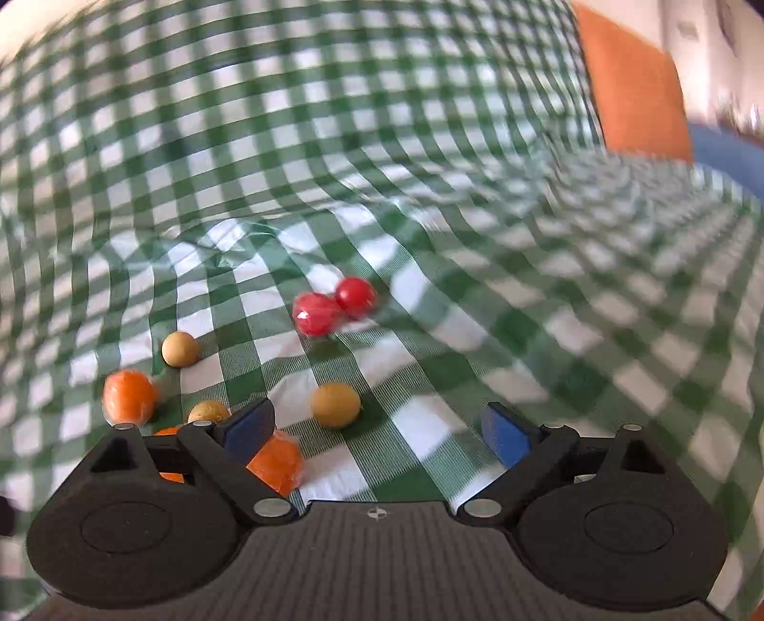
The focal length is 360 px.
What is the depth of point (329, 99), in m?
0.434
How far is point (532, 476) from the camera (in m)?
0.066
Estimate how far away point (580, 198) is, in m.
0.401
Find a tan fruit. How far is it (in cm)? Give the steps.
Position in the image: (335, 405)
Edge pixels: (317, 388), (352, 422)
Apparent span = √((352 - 317)² + (422 - 388)²) = 49 px
Actual span ≈ 2.7 cm
Distance = focal length × actual span / apparent span = 360 × 2.7 / 49 = 19.8 cm
